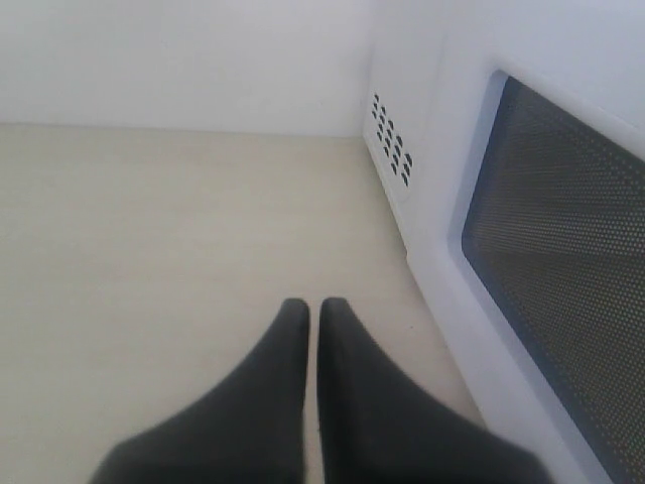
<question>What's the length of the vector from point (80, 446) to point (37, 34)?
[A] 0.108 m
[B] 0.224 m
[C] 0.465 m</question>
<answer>C</answer>
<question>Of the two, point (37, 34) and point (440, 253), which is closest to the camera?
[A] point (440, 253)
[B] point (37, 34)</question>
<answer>A</answer>
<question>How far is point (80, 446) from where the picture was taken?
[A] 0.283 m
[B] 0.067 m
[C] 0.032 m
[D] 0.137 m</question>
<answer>A</answer>
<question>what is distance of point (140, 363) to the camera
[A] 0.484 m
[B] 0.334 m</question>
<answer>B</answer>
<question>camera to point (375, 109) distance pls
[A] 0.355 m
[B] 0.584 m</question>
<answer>B</answer>
